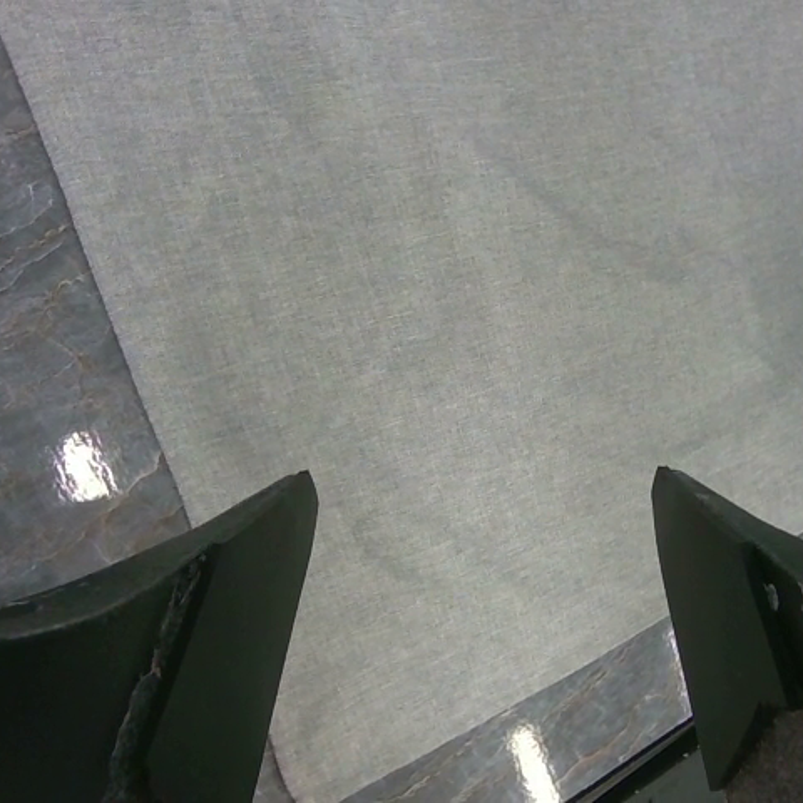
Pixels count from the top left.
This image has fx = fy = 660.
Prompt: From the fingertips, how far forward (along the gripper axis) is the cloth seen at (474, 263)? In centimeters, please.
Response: 20.0

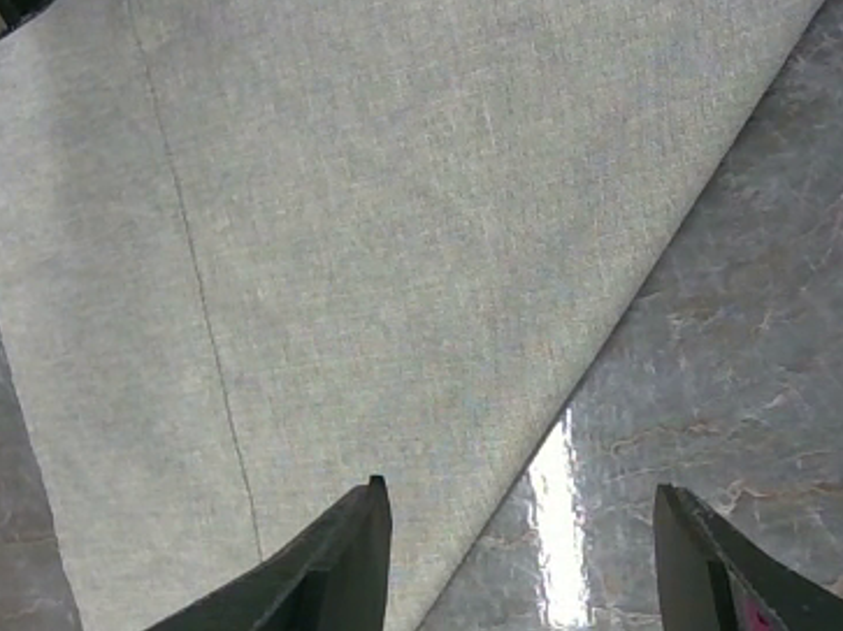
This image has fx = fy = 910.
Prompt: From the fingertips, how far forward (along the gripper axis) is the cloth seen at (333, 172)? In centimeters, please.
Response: 20.9

